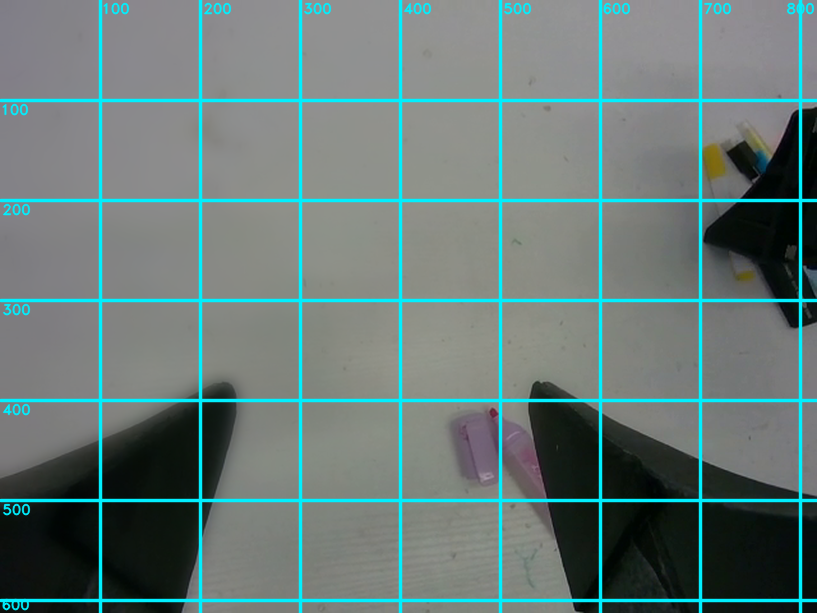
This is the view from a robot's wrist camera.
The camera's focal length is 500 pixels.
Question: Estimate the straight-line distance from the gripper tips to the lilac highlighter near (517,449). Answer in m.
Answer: The lilac highlighter near (517,449) sits 0.204 metres from the gripper's fingertips.

